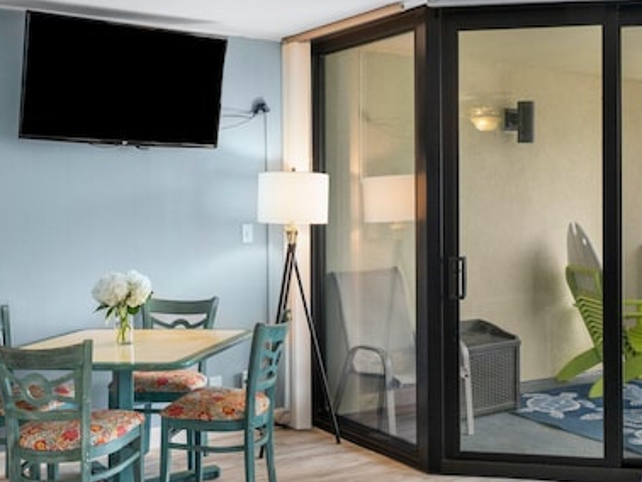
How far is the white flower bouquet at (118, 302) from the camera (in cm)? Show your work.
Edges: (123, 271), (122, 344)
Actual size ≈ 32.9 cm
Size in pixels = √((123 − 122)² + (344 − 271)²) = 73 px
Focal length ≈ 830 px
Distance from the camera = focal length × actual size ÷ size in pixels = 830 × 32.9 ÷ 73 = 374.1 cm
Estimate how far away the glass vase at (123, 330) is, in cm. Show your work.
Edges: (124, 312), (124, 345)
Actual size ≈ 15.0 cm
Size in pixels = 345 − 312 = 33 px
Distance from the camera = focal length × actual size ÷ size in pixels = 830 × 15.0 ÷ 33 = 377.3 cm
